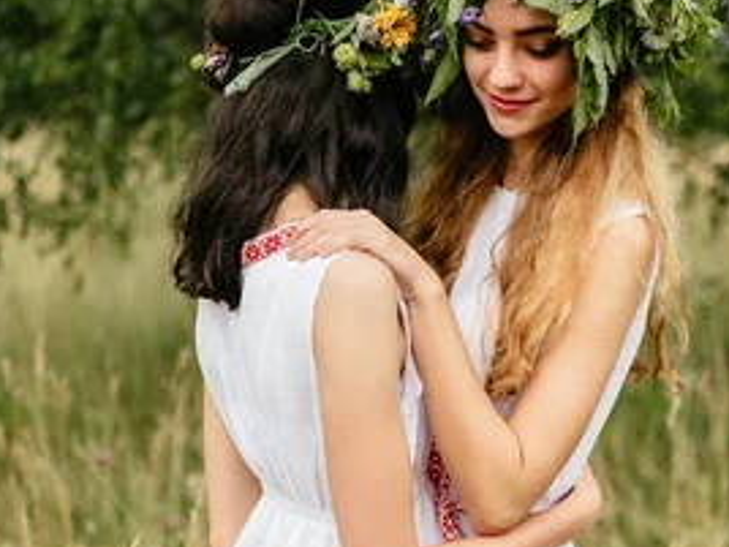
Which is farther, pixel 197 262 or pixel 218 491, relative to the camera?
pixel 218 491

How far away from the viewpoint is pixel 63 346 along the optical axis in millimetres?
5345

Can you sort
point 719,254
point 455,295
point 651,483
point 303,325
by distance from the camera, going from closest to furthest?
point 303,325
point 455,295
point 651,483
point 719,254

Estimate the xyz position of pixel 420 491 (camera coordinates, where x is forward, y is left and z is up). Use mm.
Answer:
(1666, -80, -310)

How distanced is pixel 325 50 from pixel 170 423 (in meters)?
2.72

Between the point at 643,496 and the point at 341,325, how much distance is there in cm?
320

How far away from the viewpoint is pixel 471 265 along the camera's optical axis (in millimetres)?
1902

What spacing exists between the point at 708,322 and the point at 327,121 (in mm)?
3771

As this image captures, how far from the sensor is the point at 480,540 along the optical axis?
1552 mm

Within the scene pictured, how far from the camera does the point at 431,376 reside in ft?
4.94

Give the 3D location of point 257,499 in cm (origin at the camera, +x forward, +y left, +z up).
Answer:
(192, 18, -37)

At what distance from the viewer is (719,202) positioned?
4934mm

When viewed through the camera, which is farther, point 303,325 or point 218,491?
point 218,491

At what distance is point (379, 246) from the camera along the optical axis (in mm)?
1451

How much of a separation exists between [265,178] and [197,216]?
0.11m

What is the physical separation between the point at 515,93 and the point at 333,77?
1.03 feet

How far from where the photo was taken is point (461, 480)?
1505 mm

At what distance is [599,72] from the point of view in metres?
1.76

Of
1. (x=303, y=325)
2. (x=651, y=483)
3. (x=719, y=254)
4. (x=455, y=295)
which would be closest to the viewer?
(x=303, y=325)

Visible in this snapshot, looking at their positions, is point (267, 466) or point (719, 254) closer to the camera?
point (267, 466)

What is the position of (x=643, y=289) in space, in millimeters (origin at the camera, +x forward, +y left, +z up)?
(1656, -393, -23)

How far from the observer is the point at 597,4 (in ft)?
5.84

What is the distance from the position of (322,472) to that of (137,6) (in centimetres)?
262
